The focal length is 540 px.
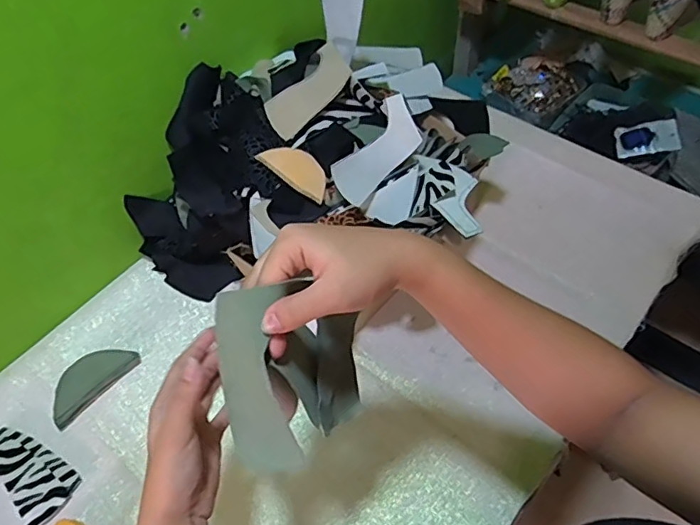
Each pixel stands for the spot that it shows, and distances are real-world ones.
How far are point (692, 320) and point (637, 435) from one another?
1057 mm

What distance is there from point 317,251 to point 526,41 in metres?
1.214

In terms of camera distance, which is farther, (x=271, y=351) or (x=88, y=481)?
(x=88, y=481)

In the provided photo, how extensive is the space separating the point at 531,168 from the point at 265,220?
17.29 inches

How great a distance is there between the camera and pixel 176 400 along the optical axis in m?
0.360

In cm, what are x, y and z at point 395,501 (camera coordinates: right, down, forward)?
(5.0, 26.0, 59.0)

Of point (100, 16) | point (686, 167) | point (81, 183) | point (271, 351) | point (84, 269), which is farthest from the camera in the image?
point (686, 167)

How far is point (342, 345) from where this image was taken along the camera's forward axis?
1.306 feet

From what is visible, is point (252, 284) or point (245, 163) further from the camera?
point (245, 163)

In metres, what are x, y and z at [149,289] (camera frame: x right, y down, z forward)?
(-0.284, 0.039, 0.767)

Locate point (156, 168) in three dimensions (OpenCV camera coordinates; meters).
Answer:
(-0.262, -0.128, 0.738)

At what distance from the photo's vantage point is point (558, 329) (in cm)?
37.1

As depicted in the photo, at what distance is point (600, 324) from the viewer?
28.91 inches

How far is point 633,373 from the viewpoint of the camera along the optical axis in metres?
0.370

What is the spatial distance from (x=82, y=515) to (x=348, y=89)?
1.898 ft

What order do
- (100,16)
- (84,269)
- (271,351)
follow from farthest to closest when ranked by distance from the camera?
(84,269)
(100,16)
(271,351)

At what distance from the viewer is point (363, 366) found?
0.682 metres

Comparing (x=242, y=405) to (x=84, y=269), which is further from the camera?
(x=84, y=269)

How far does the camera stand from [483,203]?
0.828 meters

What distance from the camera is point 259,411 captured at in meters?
0.341

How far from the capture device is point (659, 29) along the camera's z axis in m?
0.833

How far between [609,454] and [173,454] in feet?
0.964

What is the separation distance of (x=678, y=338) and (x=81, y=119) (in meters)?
1.292
